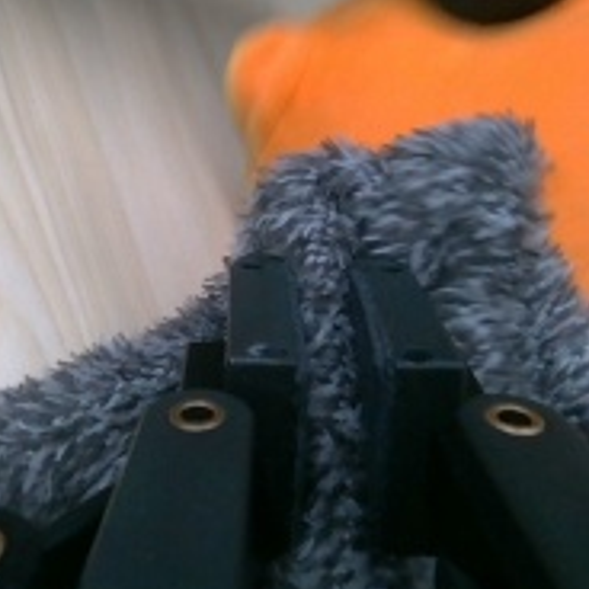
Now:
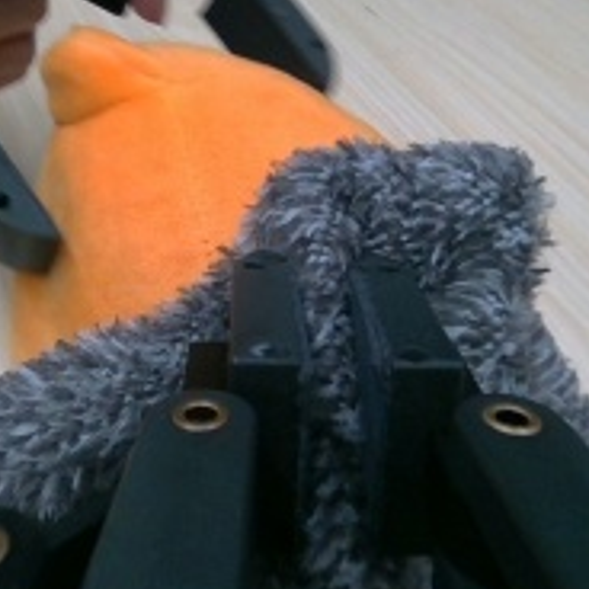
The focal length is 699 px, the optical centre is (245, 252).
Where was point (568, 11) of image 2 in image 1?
out of view
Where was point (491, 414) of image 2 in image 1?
on the gripper
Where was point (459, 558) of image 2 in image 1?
on the gripper
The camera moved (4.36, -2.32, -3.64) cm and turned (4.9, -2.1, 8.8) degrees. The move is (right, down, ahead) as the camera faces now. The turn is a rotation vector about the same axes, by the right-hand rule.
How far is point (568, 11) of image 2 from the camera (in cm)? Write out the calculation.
Match in image 1: out of view, so can't triangulate
Depth by eye ≈ 41.9 cm
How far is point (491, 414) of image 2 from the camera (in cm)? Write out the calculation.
Match in image 1: it moves with the camera, so can't triangulate
Depth by eye ≈ 7.0 cm
